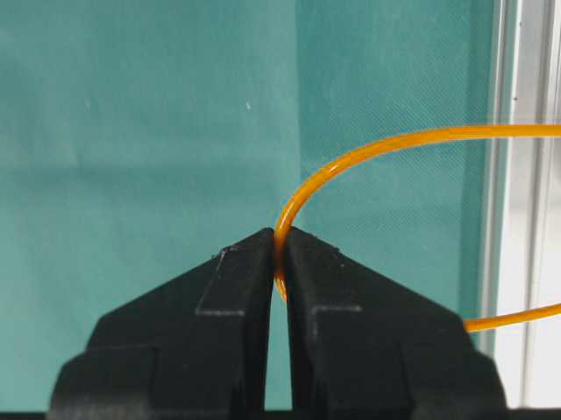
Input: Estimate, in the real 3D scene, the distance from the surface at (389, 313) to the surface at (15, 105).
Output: It comes to 9.9 inches.
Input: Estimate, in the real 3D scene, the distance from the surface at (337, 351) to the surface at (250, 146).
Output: It comes to 8.3 inches.
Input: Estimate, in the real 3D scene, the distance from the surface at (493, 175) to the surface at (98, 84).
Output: It comes to 7.7 inches.
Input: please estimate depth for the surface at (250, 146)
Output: About 10.9 inches.
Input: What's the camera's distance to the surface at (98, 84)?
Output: Approximately 10.8 inches.
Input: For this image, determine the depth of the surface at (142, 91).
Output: Roughly 10.8 inches.
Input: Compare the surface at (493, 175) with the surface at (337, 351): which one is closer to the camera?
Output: The surface at (337, 351) is closer.
